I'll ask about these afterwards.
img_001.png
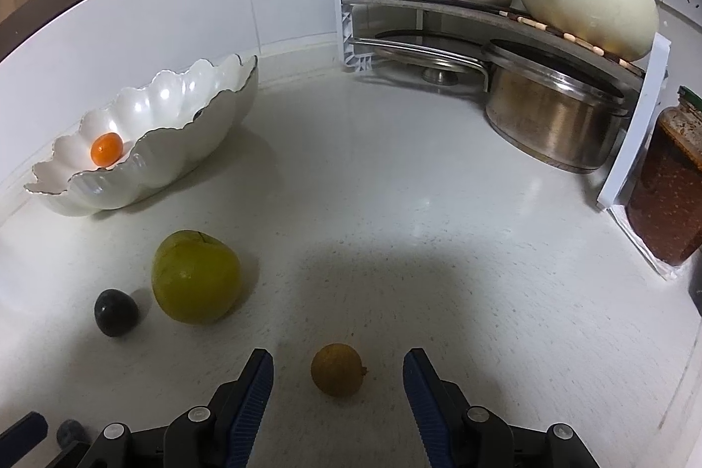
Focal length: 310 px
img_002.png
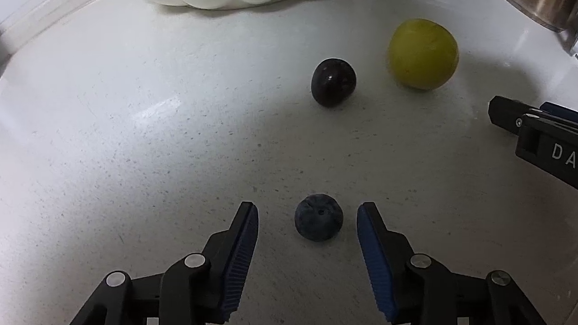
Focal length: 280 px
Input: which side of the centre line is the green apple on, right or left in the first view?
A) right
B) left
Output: B
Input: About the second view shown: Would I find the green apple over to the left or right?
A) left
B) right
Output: B
